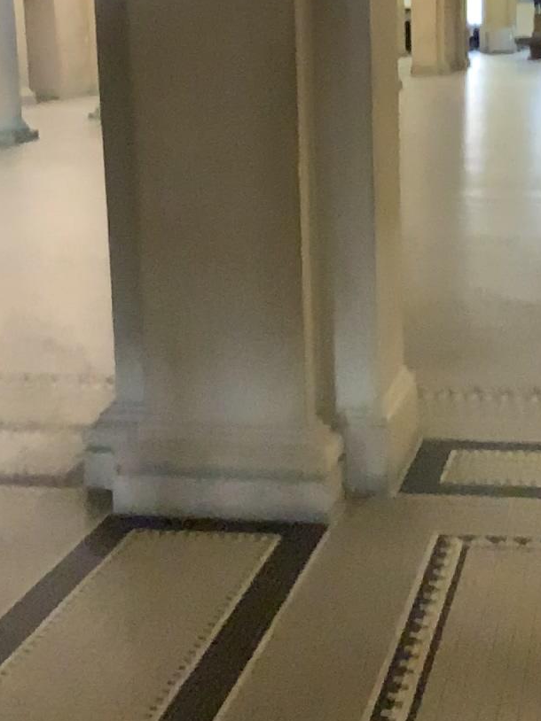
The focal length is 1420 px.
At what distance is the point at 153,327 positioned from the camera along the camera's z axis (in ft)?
14.6

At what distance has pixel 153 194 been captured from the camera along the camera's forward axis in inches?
171

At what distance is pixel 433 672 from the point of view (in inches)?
132

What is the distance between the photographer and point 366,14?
4.44m

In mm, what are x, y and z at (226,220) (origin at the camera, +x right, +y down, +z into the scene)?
(-132, -426, 4328)

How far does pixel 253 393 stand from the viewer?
4.42 meters

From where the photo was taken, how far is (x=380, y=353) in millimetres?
4659

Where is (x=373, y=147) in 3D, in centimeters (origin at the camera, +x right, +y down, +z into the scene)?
(33, -69, 457)

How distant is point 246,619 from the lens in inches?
145

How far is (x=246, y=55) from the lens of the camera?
165 inches

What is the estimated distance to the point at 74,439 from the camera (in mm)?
4978
